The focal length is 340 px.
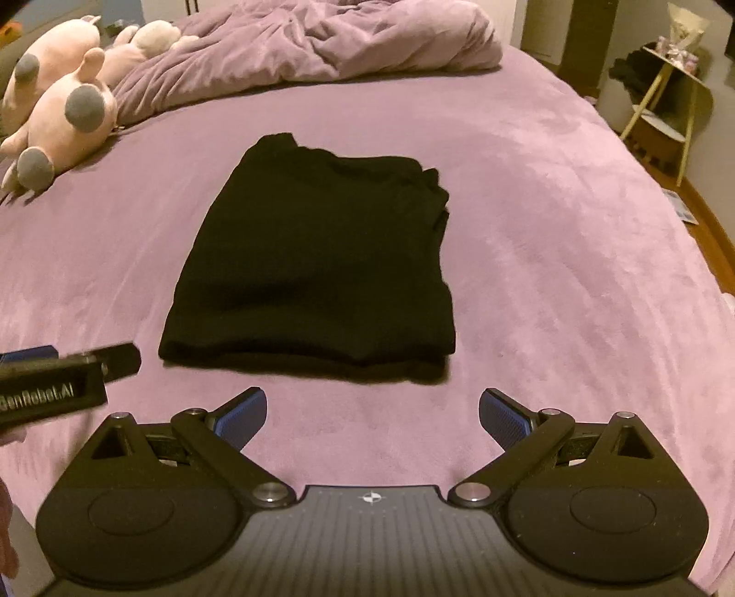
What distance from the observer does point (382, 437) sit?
8.34 inches

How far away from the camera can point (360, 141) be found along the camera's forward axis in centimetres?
43.1

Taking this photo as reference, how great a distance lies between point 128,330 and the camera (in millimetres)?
264

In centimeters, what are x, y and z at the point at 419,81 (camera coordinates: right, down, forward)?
(10.0, -46.9, 59.1)

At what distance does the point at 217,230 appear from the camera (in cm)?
29.0

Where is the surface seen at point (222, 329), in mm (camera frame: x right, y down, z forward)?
(-111, 16, 240)

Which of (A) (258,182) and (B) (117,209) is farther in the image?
(B) (117,209)

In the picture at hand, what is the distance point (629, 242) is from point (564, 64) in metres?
3.82

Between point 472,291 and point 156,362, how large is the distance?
10.75 inches

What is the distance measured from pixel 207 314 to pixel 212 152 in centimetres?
33.7

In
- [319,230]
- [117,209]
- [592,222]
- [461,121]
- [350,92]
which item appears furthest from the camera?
[350,92]

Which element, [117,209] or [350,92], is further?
[350,92]

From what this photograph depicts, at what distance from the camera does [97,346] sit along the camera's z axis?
0.25 m

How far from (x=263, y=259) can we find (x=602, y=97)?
2551 mm

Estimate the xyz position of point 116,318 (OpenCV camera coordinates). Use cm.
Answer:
(-25.4, 1.0, 27.3)

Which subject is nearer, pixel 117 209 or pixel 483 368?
pixel 483 368

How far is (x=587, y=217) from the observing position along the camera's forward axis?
1.088ft

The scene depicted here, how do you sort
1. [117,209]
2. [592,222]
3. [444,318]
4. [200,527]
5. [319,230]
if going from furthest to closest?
[117,209] → [592,222] → [319,230] → [444,318] → [200,527]

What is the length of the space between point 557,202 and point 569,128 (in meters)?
0.27

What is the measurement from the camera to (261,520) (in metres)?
0.05

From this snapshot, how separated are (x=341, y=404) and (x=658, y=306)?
31.7 cm

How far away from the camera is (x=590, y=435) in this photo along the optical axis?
75 mm

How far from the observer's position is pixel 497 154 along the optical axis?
0.40 meters
